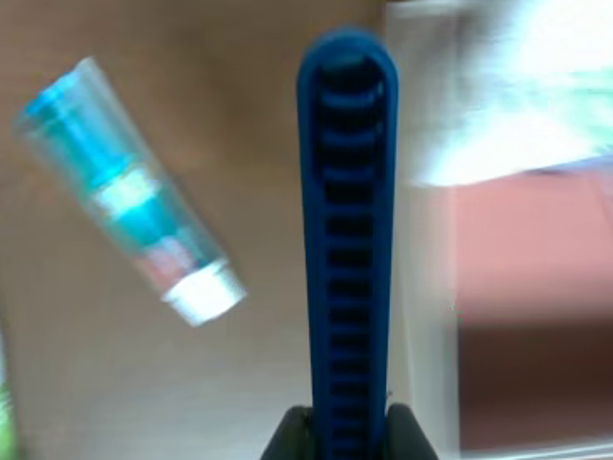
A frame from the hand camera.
Prompt: What's the distance to point (276, 311) from the camera position, in centimeters?
Response: The range from the camera to point (276, 311) is 29.8cm.

Prompt: Work out how far point (234, 368) is from the camera's viewpoint. Answer in centimeters.
Response: Measured from the camera, point (234, 368) is 29.2cm away.

Prompt: Need depth of point (116, 319) from the camera. Answer in centimeters.
Response: Seen from the camera, point (116, 319) lies at a depth of 28.7cm.

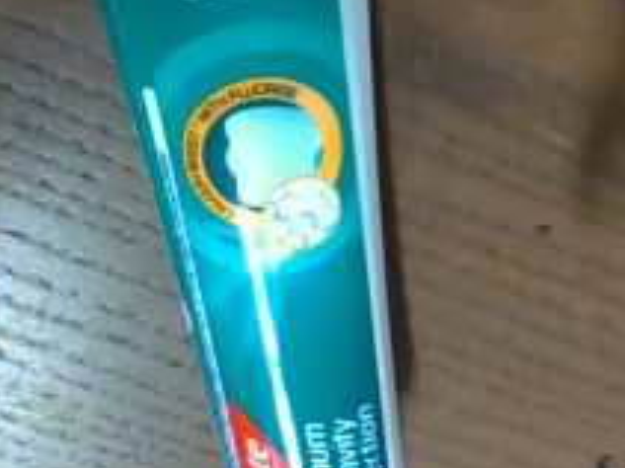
Prompt: What's the distance to point (199, 57) from the camera position, in centimeters?
Response: The range from the camera to point (199, 57) is 8.7cm.

Prompt: Work out how far point (351, 300) is from the camera's viewpoint. Answer in centimeters.
Response: Measured from the camera, point (351, 300) is 10.2cm away.

Prompt: Need depth of point (111, 422) from the camera. Answer in centimeters.
Response: Seen from the camera, point (111, 422) lies at a depth of 13.1cm.

